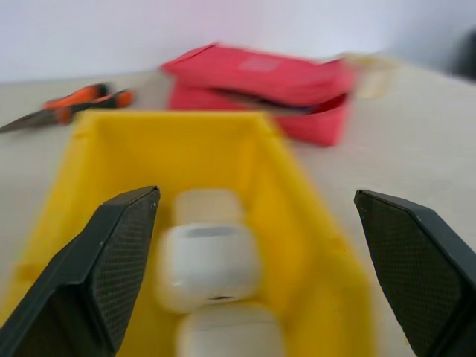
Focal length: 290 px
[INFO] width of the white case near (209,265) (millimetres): 60
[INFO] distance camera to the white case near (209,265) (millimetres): 165
